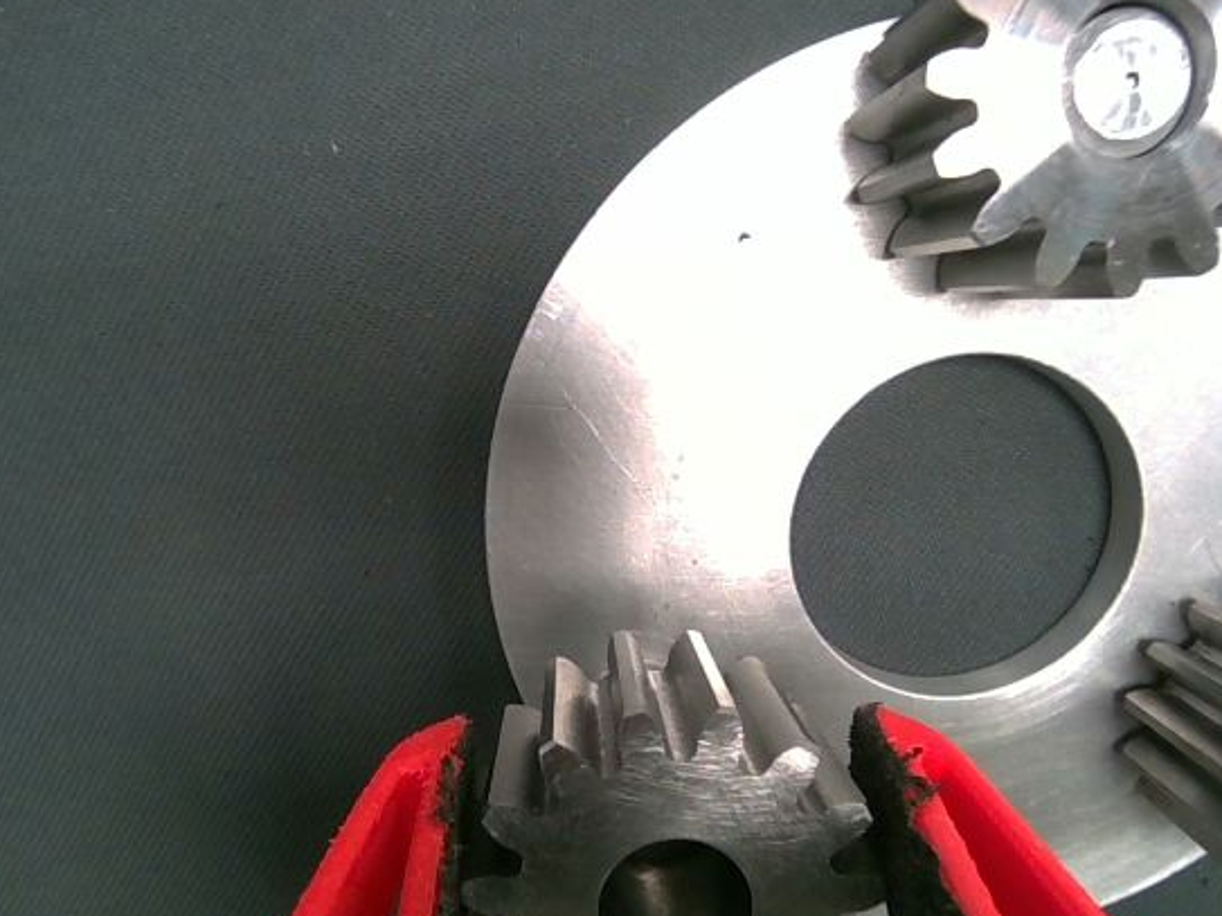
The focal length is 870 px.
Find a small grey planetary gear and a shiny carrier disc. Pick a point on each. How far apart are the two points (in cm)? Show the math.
Small grey planetary gear: pixel (662, 878), depth: about 9.0 cm
Shiny carrier disc: pixel (671, 403), depth: about 11.5 cm
Gap in the image plane: about 5.3 cm
Depth gap = 11.5 - 9.0 = 2.5 cm
Total distance = sqrt(gap in the image plane^2 + depth gap^2) = sqrt(5.3^2 + 2.5^2) = 5.9 cm
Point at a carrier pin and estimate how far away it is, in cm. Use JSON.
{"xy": [1126, 75], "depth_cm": 8.2}
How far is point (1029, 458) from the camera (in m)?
0.124
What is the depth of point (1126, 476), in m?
0.121
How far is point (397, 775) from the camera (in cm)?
8.1
